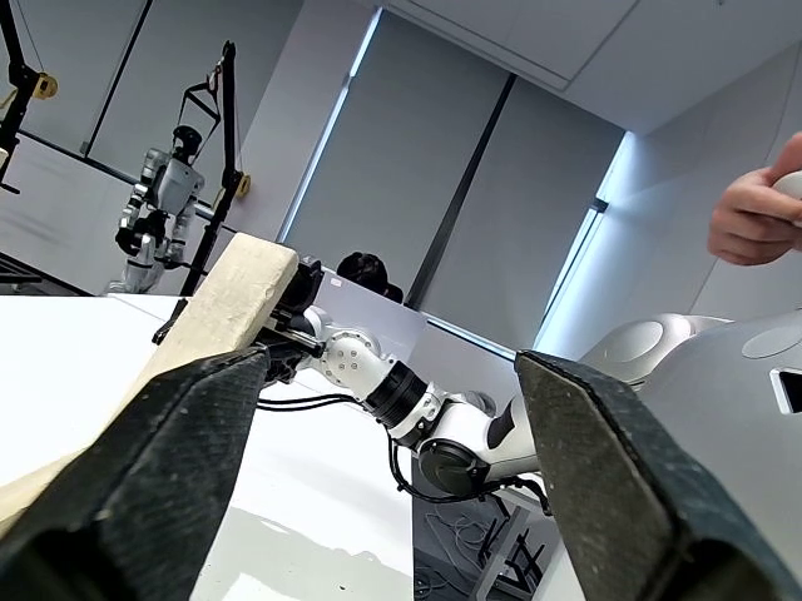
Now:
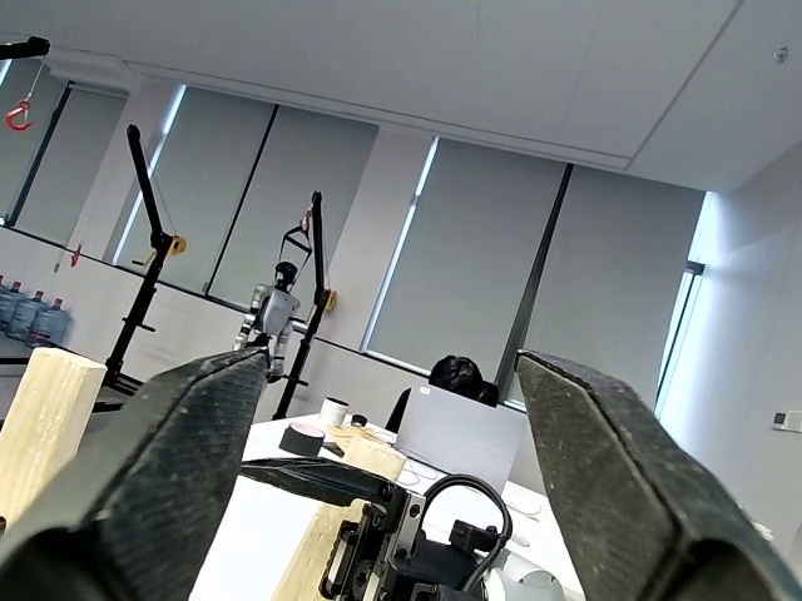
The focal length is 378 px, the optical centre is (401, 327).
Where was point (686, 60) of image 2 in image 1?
out of view
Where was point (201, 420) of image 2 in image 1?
on the gripper
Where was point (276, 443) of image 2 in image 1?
[167, 314]
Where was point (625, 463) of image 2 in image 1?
on the gripper
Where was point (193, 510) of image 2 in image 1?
on the gripper
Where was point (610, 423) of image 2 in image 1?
on the gripper
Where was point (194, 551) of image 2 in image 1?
on the gripper
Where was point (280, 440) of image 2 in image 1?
[172, 311]
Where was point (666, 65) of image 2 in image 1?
out of view
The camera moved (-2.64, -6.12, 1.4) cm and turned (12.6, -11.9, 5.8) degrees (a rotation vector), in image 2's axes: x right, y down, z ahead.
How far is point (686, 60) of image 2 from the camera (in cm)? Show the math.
In image 1: out of view, so can't triangulate
Depth by eye ≈ 145.9 cm
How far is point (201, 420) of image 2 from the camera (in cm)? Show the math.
In image 1: it moves with the camera, so can't triangulate
Depth by eye ≈ 6.9 cm
